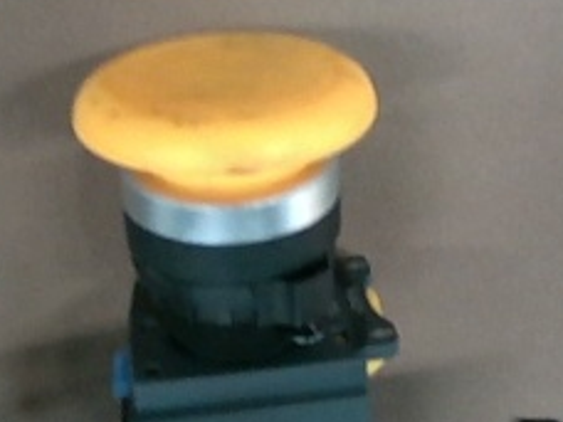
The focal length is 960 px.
The yellow button at pixel (213,117) has a width of 1.5 inches.
The depth of the yellow button at pixel (213,117) is 4.5 inches.
